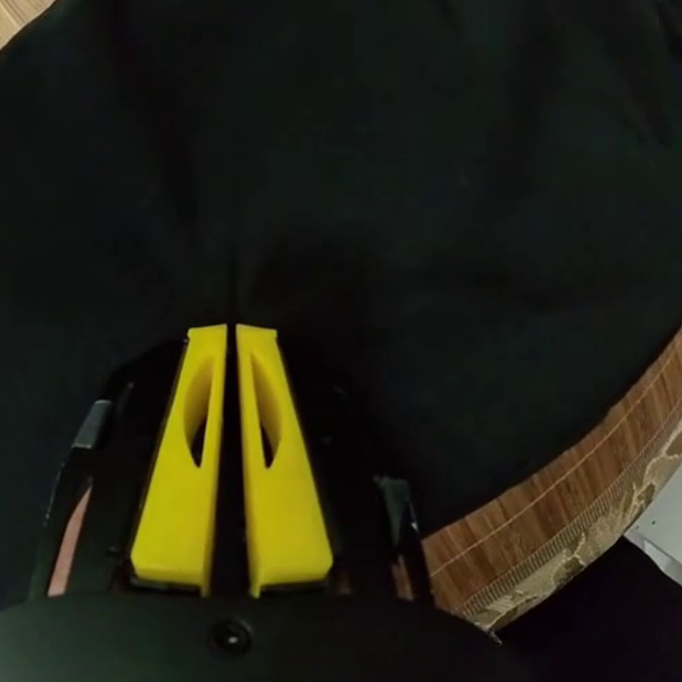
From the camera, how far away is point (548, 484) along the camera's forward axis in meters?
0.229

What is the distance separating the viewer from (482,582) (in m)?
0.228

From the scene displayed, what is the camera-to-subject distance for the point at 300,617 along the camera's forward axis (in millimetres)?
49

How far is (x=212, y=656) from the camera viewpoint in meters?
0.041

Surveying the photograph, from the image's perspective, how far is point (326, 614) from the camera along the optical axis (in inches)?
1.96

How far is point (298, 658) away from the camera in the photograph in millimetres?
44

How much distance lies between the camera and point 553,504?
0.231 metres

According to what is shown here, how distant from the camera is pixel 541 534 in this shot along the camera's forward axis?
0.760 ft
